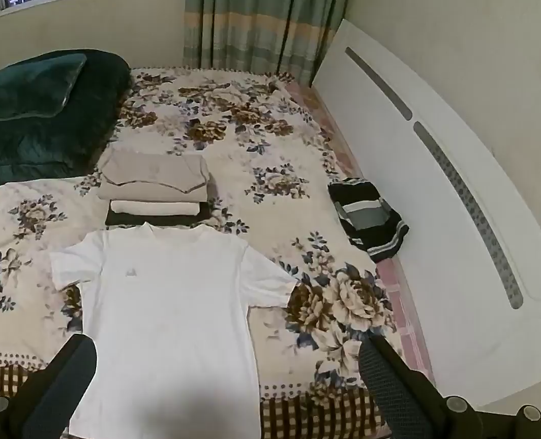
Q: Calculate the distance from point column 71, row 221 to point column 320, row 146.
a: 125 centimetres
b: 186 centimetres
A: a
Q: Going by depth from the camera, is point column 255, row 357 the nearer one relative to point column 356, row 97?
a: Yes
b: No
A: a
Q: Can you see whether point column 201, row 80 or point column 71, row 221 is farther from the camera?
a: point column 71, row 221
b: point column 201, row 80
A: b
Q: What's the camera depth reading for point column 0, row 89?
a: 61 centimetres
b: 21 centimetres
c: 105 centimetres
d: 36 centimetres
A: c
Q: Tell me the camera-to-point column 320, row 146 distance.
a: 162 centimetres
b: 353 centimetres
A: a
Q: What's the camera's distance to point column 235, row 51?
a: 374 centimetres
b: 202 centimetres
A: b
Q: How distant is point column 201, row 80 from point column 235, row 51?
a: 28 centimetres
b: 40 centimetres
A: b
